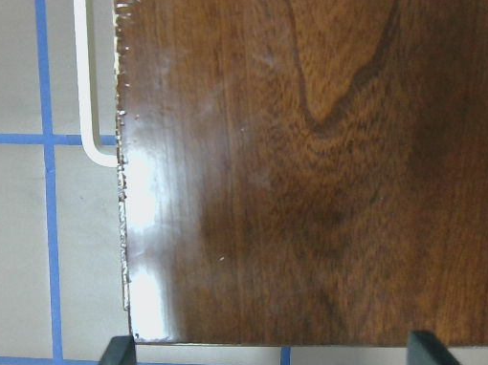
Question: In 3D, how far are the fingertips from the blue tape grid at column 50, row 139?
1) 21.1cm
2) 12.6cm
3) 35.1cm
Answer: 3

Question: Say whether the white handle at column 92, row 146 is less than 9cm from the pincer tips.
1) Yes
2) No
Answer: 2

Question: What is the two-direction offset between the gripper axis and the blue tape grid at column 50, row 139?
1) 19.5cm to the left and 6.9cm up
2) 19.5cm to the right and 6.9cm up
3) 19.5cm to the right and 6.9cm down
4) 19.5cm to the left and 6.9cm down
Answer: 1

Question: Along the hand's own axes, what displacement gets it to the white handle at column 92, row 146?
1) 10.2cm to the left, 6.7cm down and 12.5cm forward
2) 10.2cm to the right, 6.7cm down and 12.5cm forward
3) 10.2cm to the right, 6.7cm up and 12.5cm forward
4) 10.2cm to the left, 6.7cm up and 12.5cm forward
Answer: 4

